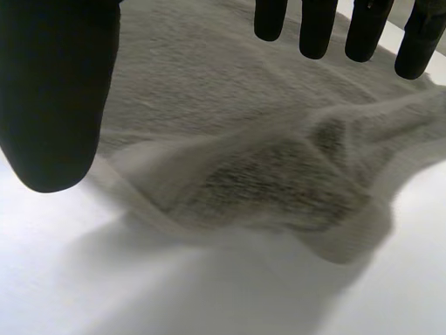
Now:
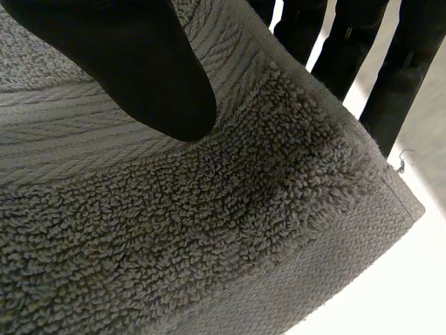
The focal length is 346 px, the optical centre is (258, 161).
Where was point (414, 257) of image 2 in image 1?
out of view
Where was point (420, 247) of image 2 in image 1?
out of view
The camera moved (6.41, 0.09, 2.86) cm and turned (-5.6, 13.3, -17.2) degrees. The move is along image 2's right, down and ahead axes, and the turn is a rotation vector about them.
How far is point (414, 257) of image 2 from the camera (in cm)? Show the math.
In image 1: out of view, so can't triangulate
Estimated depth: about 36.8 cm
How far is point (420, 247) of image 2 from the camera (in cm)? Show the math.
In image 1: out of view, so can't triangulate
Estimated depth: about 39.1 cm
